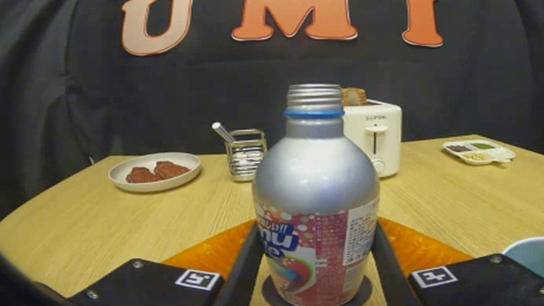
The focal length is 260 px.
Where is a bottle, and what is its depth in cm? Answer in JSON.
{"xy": [317, 178], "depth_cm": 10.2}
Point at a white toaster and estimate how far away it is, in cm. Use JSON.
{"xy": [373, 120], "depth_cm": 39.4}
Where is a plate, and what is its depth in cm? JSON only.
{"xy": [499, 154], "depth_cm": 45.5}
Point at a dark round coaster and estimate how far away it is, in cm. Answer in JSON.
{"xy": [268, 297], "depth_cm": 16.7}
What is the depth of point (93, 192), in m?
0.38
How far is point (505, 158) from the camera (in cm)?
43.1
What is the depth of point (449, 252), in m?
0.09
